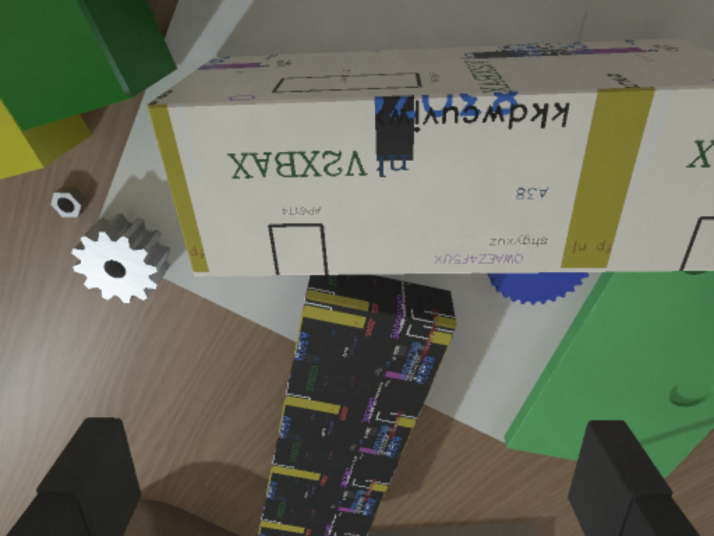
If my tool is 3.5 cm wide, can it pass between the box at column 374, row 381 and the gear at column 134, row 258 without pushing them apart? Yes.
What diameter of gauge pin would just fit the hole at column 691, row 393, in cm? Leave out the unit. 2.3
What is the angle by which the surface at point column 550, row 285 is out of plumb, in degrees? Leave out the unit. 90
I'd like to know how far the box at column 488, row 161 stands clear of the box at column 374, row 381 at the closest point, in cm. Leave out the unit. 3.8
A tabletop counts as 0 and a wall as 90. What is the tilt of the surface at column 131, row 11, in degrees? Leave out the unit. 90
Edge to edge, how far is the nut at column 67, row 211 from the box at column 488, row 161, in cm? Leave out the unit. 7.7
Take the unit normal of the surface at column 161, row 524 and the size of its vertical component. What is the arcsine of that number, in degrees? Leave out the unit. 1
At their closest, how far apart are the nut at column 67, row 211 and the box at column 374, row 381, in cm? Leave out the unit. 11.4
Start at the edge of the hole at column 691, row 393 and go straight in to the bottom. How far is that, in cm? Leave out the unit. 0.3
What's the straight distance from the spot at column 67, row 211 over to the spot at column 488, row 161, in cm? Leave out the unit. 20.2
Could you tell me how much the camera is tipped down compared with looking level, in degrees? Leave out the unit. 56
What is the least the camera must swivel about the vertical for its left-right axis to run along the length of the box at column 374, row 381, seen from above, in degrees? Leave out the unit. 78
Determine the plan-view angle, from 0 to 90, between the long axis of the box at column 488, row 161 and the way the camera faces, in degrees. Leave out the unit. 83
